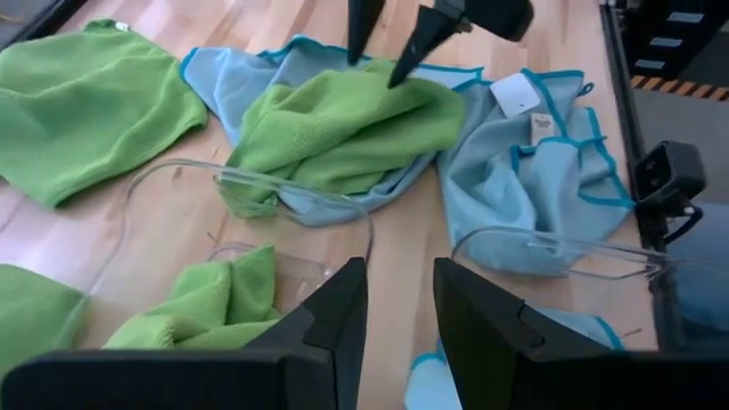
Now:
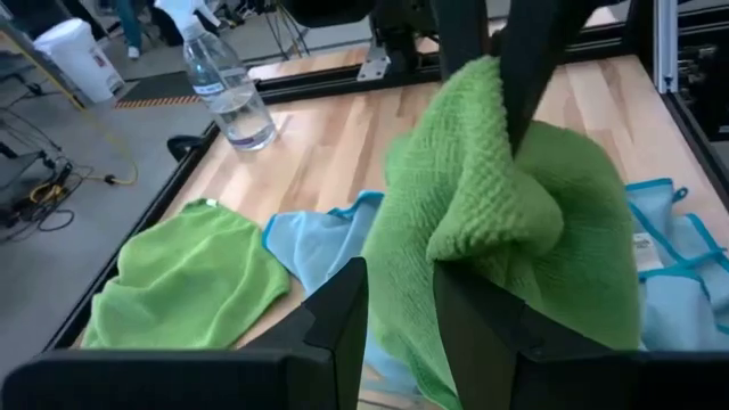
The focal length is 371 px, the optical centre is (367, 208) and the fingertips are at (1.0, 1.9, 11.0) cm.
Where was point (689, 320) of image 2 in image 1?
[560, 179]
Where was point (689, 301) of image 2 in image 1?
[566, 164]
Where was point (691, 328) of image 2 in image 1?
[559, 185]
